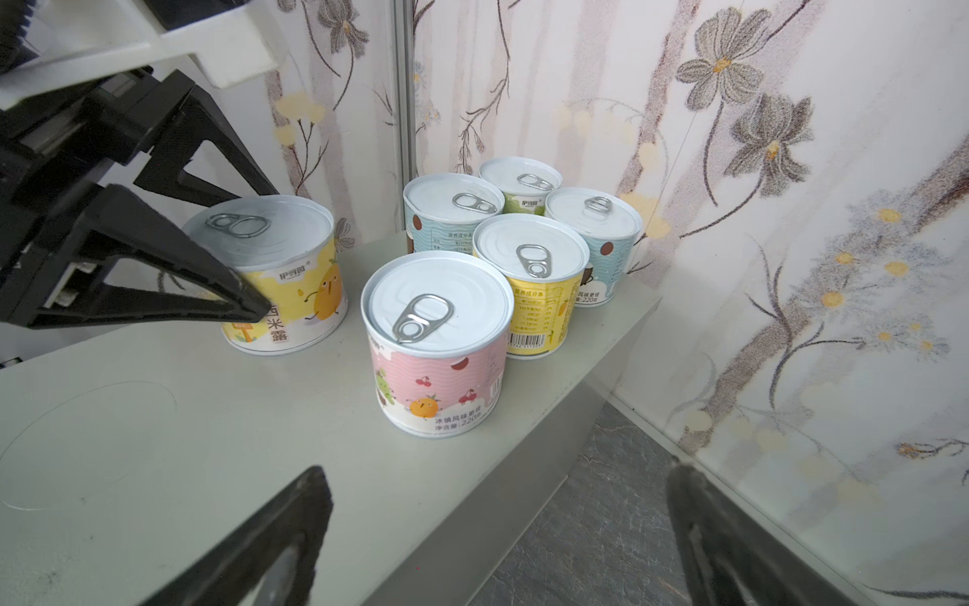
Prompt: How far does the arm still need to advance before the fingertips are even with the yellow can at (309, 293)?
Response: About 11.9 centimeters.

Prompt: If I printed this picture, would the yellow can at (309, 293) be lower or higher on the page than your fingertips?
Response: Higher.

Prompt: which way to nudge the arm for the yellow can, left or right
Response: Left.

